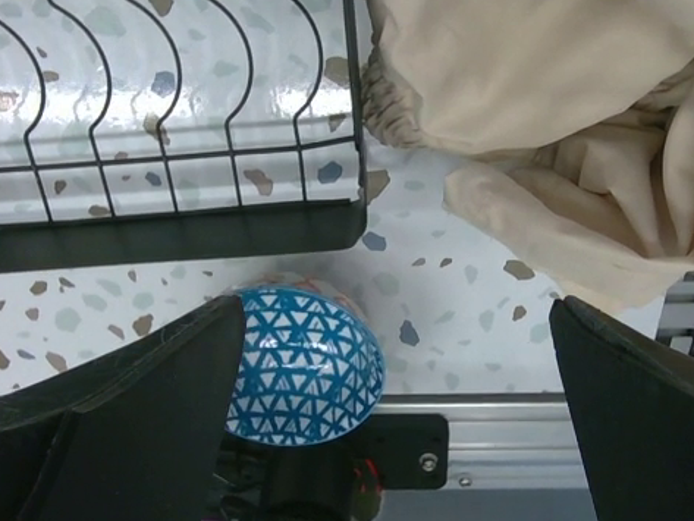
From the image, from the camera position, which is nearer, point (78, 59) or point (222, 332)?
point (222, 332)

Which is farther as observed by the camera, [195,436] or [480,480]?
[480,480]

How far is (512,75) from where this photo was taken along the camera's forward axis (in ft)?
0.761

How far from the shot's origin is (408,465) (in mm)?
440

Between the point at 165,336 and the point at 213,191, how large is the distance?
23.7 centimetres

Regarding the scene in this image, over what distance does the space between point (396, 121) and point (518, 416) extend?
253 millimetres

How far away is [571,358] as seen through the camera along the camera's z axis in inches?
5.03

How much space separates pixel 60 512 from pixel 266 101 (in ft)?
0.868

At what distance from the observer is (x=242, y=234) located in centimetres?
30.2

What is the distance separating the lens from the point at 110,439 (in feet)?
0.282

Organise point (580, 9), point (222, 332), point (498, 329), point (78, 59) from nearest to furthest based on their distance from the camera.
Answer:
1. point (222, 332)
2. point (580, 9)
3. point (78, 59)
4. point (498, 329)

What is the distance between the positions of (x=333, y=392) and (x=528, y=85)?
22.9 cm

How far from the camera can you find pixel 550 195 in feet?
0.847

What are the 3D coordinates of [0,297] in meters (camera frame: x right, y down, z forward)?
(-0.223, 0.023, 0.394)

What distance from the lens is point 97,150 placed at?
0.334 m

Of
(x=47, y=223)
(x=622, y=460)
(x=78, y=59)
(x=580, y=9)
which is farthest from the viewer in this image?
(x=47, y=223)

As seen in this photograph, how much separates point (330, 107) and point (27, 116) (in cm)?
16.7

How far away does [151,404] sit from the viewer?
0.325ft

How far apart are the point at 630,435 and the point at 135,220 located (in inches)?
11.43

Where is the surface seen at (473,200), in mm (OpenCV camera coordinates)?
(54, -26, 241)

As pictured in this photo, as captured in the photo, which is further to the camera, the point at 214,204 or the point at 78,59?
the point at 214,204

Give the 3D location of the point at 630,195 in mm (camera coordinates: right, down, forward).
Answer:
(117, -27, 228)

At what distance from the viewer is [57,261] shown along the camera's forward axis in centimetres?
29.7
